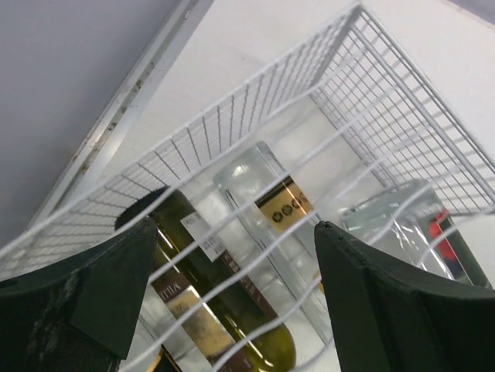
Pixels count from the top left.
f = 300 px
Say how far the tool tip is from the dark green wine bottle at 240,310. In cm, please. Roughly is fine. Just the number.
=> 14
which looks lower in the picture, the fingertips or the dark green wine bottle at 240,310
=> the dark green wine bottle at 240,310
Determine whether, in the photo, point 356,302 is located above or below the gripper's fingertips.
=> below
